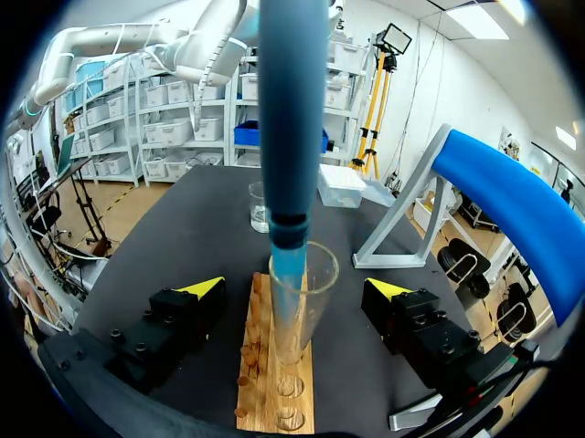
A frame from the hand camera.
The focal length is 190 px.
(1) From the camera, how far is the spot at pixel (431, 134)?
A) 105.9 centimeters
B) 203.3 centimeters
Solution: B
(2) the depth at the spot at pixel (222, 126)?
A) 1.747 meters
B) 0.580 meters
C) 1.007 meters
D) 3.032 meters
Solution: A
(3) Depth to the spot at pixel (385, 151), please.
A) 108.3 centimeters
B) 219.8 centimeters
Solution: B
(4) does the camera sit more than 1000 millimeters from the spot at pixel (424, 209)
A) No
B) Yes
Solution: B
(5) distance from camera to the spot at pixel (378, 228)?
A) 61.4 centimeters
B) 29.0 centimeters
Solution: B
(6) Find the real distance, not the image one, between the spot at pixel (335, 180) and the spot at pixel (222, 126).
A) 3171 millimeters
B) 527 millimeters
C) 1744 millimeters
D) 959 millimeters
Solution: C
